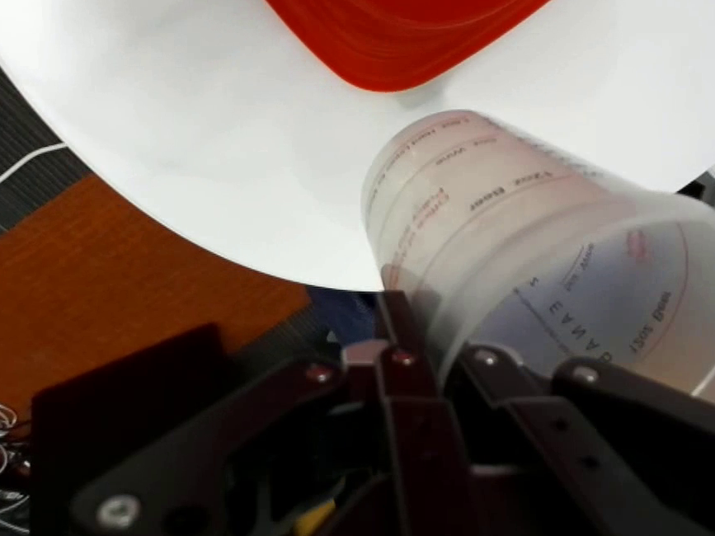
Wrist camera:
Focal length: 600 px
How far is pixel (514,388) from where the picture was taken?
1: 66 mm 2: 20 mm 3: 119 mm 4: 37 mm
3
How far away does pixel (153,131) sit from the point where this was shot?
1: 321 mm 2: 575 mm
1
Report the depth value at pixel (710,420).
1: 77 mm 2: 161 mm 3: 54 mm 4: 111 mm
4
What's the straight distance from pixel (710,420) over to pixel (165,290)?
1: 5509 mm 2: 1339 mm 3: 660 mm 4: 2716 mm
2
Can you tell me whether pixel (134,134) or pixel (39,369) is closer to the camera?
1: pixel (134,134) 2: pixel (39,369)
1
